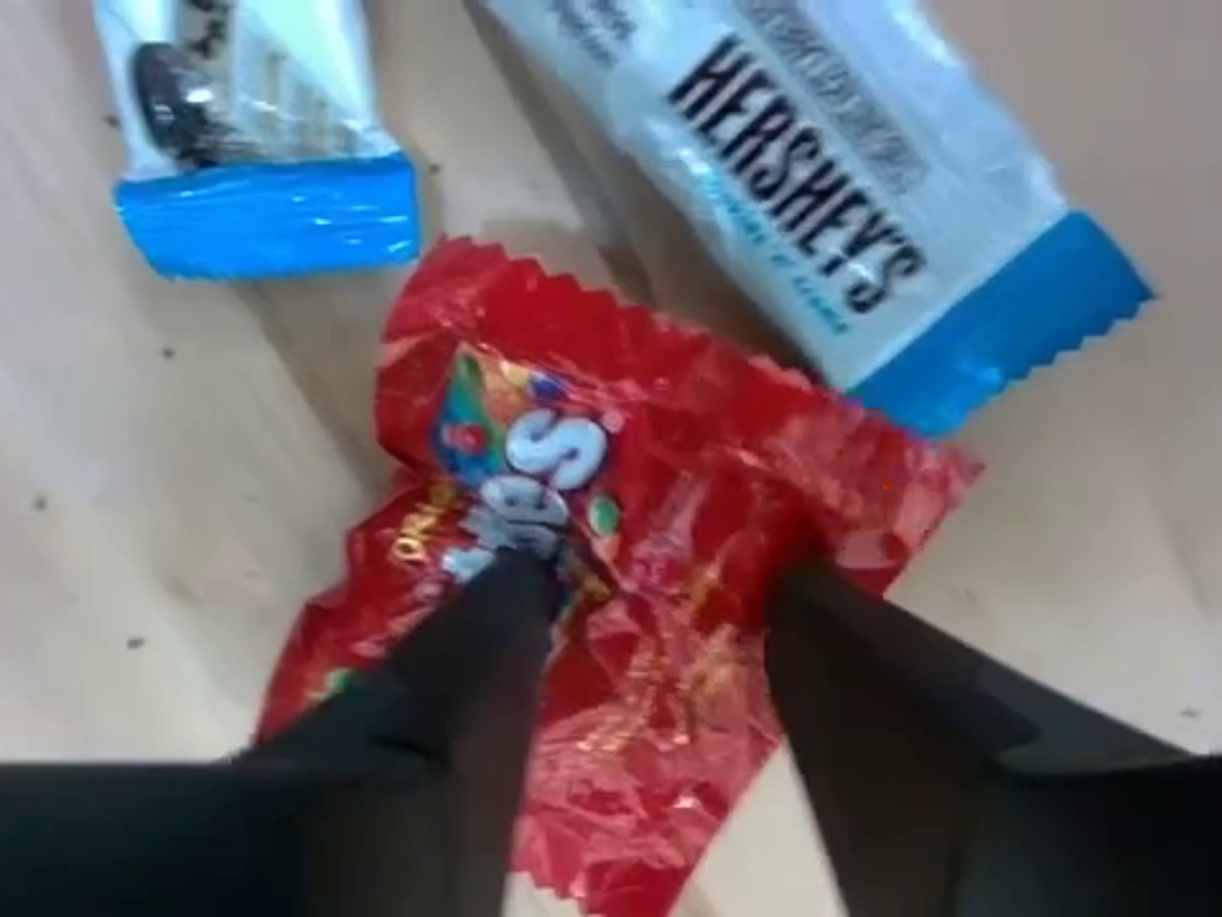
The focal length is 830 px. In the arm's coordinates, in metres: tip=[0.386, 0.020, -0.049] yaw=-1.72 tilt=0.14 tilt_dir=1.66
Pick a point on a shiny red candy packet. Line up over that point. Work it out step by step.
Shiny red candy packet: at (607, 444)
Where the gripper would land: (673, 592)
Gap right in the picture ≈ -0.008 m
Gap up in the picture ≈ 0.023 m
Picture right, in the arm's axes = (cos(yaw), sin(yaw)) = (cos(-1.72), sin(-1.72)) = (-0.149, -0.989)
Picture up, in the arm's axes = (-sin(yaw), cos(yaw)) = (0.989, -0.149)
Move = gap right * picture right + gap up * picture up = -0.008 * (-0.149, -0.989) + 0.023 * (0.989, -0.149) = (0.024, 0.004) m
New position = tip + move = (0.386, 0.020) + (0.024, 0.004) = (0.410, 0.024) m
Length of the move = sqrt(0.024^2 + 0.004^2) = 0.024 m
Lined up to begin with (within 0.02 m)? 0.024 >= 0.02, so no
